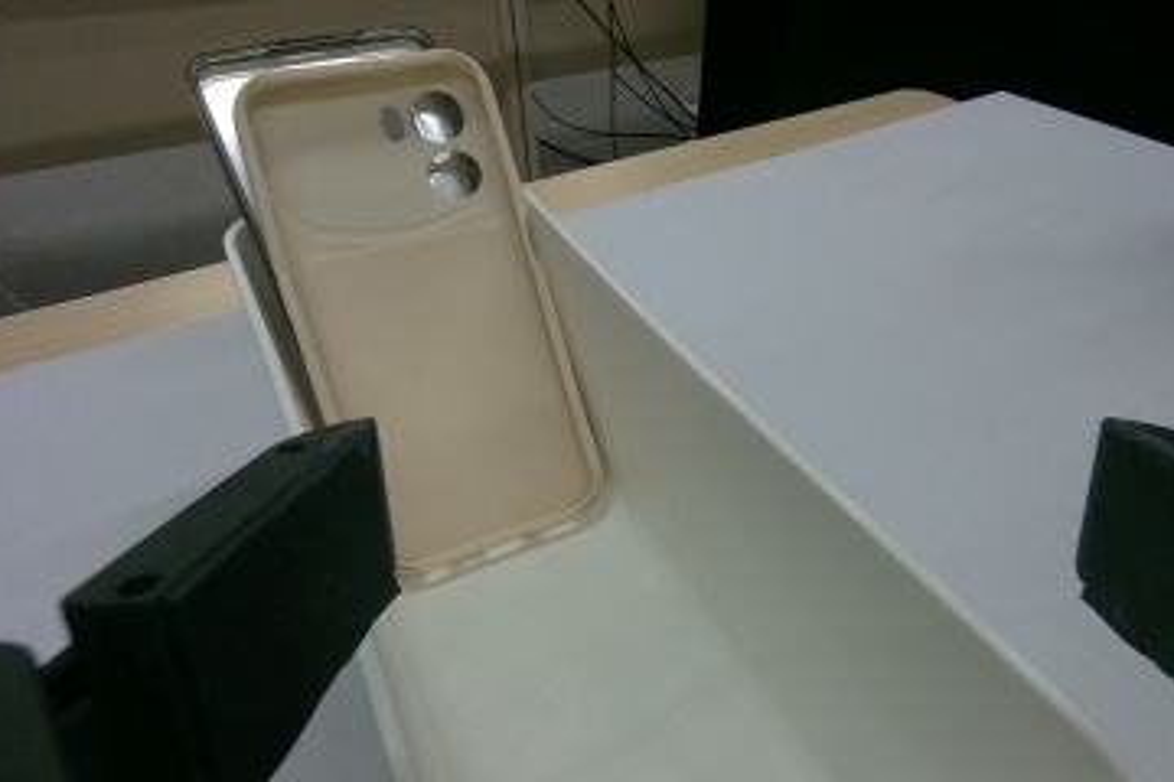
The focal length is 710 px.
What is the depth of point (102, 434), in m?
0.288
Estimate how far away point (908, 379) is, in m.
0.331
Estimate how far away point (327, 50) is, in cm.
23.8
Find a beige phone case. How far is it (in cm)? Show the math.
Pixel: (428, 307)
Endpoints: (326, 41), (502, 556)
Apparent size = sqrt((502 - 326)**2 + (556 - 41)**2) = 544 px
Actual size ~ 18.6 cm
Depth = focal length * actual size / apparent size = 710 * 18.6 / 544 = 24.3 cm
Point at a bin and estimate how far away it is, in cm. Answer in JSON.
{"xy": [771, 490], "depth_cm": 17.2}
